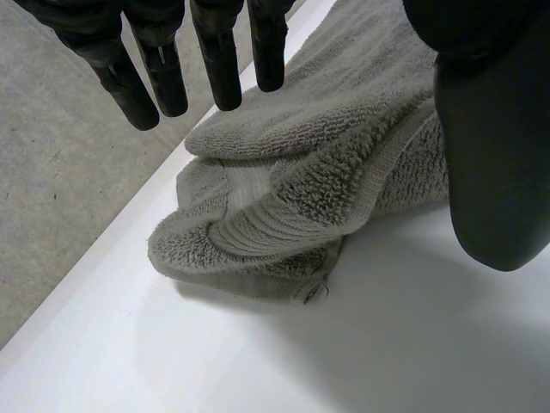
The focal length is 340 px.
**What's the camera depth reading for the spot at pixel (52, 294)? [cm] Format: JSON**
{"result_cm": 56.6}

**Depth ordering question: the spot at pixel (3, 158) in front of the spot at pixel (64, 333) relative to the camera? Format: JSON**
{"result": false}

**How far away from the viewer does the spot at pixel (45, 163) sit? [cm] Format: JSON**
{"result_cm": 56.8}

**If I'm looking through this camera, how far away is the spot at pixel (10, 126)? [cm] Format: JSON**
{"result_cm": 53.7}

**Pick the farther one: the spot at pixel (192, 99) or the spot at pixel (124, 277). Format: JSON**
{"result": "spot at pixel (192, 99)"}

